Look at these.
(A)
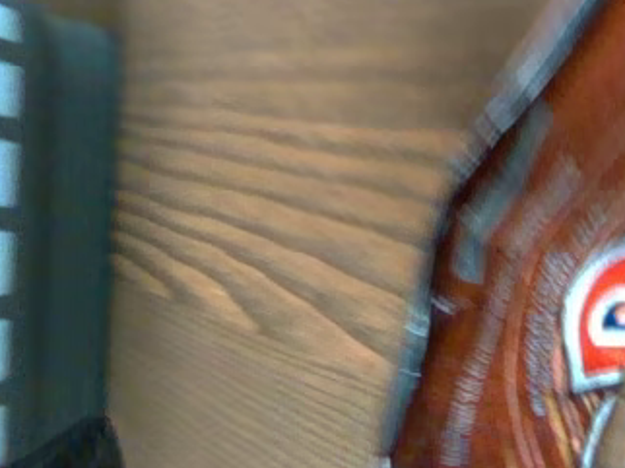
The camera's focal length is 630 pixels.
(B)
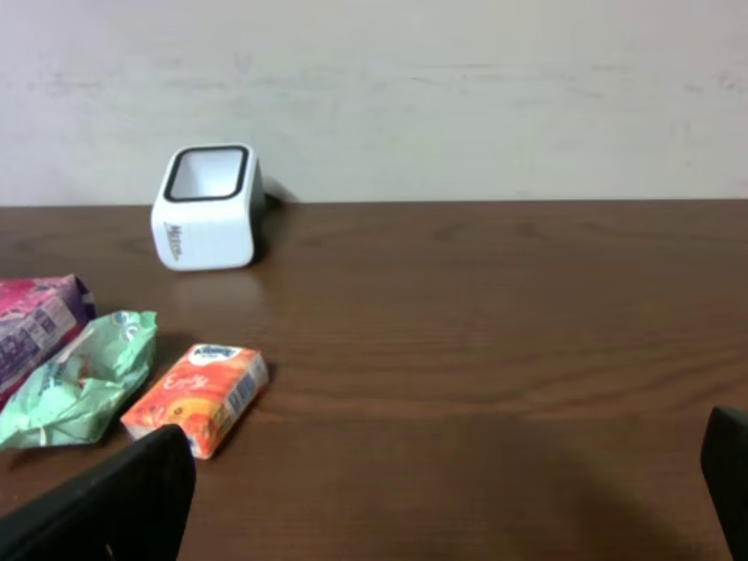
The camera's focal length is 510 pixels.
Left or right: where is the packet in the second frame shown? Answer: left
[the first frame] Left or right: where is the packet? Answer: right
